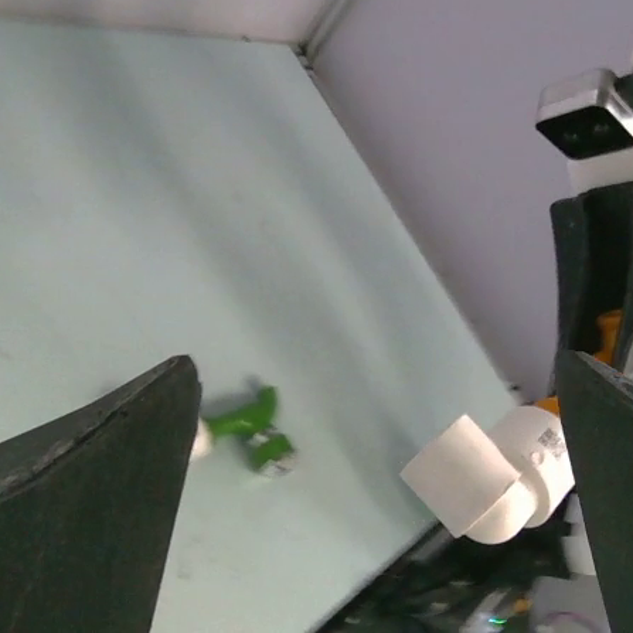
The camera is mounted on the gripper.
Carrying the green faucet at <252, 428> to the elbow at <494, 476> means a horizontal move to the right in the frame.
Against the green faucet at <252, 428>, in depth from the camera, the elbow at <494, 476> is closer.
